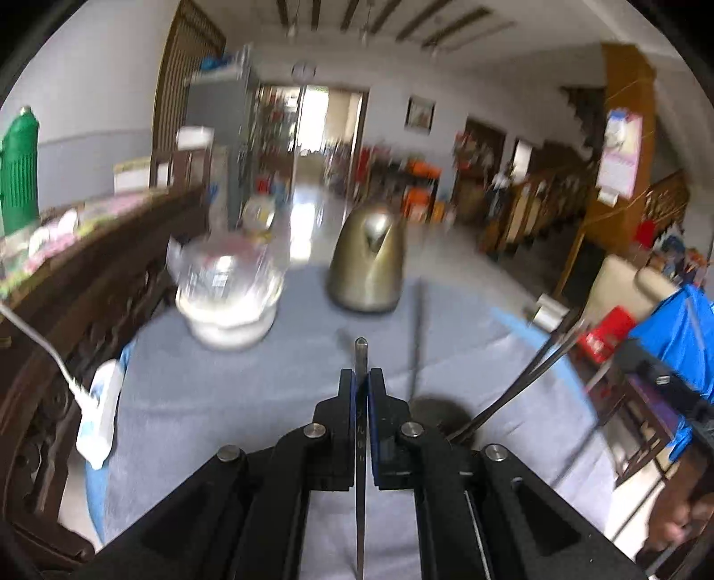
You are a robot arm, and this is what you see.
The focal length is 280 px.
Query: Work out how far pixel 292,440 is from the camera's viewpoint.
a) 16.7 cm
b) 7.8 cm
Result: b) 7.8 cm
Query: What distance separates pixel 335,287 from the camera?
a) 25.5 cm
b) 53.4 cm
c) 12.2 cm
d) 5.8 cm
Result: b) 53.4 cm
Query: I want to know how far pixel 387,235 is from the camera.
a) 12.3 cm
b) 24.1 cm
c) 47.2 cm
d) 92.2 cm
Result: c) 47.2 cm
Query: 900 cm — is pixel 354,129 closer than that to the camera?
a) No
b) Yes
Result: b) Yes
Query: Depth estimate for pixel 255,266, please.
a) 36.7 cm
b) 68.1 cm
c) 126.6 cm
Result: a) 36.7 cm
